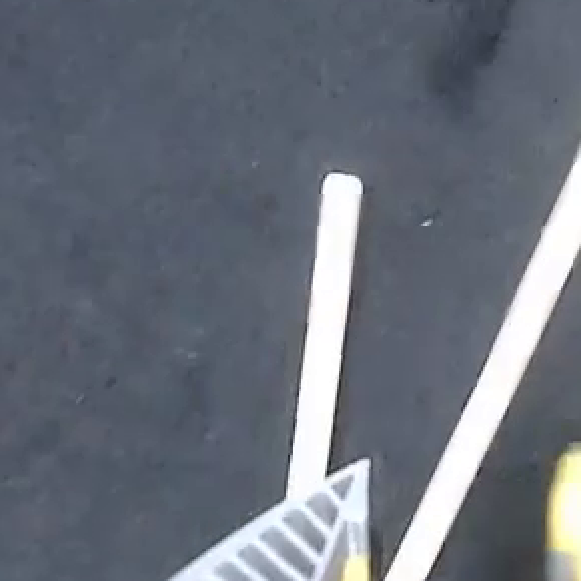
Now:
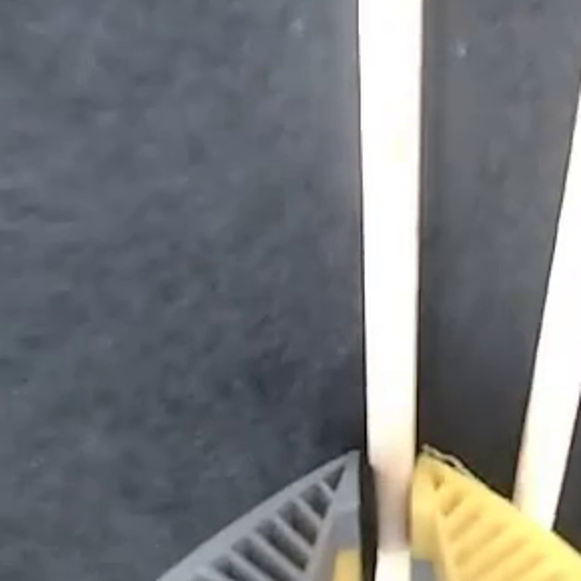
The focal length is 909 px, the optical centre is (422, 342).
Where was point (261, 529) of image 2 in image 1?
on the gripper
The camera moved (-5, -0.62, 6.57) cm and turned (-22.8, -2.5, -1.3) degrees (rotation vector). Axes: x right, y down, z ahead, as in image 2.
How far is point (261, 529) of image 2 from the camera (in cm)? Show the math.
Same point in image 1: it moves with the camera, so can't triangulate
Estimated depth ≈ 10.8 cm
